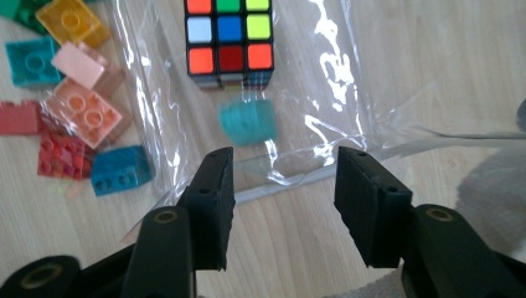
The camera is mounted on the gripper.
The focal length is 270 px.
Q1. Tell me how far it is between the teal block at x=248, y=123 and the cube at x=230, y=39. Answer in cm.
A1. 7.0 cm

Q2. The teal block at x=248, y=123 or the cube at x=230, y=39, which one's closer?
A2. The cube

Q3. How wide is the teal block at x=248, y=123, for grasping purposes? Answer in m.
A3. 0.047 m

